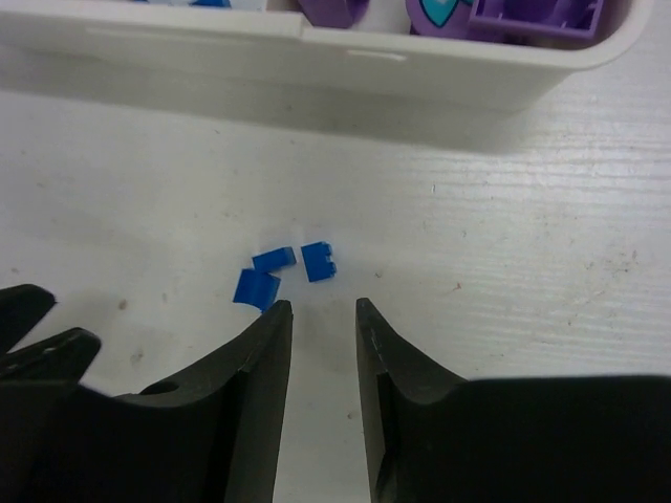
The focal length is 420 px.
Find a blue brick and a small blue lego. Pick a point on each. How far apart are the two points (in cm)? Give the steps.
Blue brick: pixel (271, 261), depth: about 18.0 cm
Small blue lego: pixel (320, 267), depth: about 17.5 cm
Difference across the image: about 2.2 cm
Depth difference = 18.0 - 17.5 = 0.5 cm
Distance = sqrt(difference across the image^2 + depth difference^2) = sqrt(2.2^2 + 0.5^2) = 2.3 cm
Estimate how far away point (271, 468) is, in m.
0.10
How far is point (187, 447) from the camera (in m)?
0.05
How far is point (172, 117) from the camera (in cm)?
19.5
